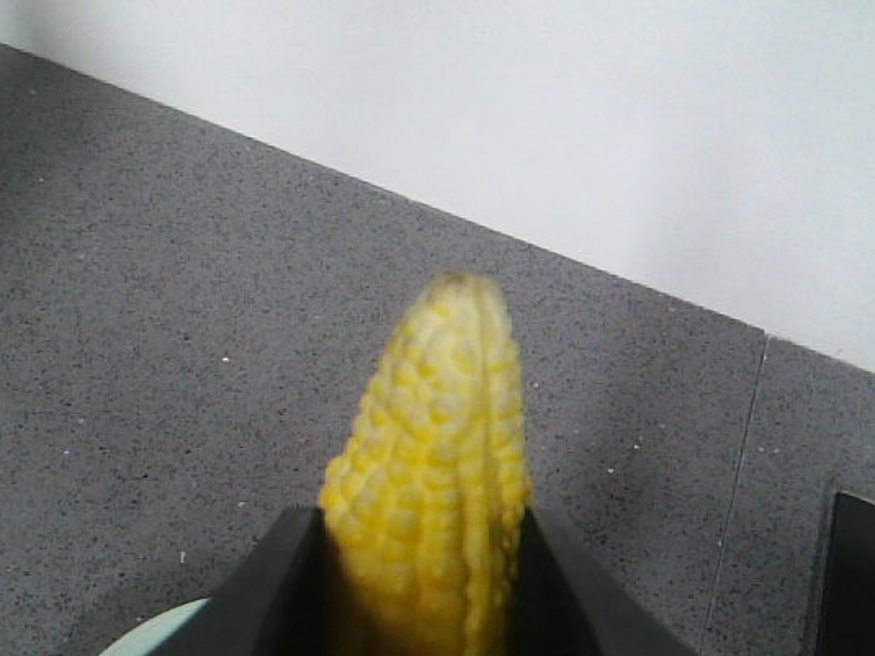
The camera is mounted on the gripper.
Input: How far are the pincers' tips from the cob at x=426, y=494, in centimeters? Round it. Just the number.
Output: 2
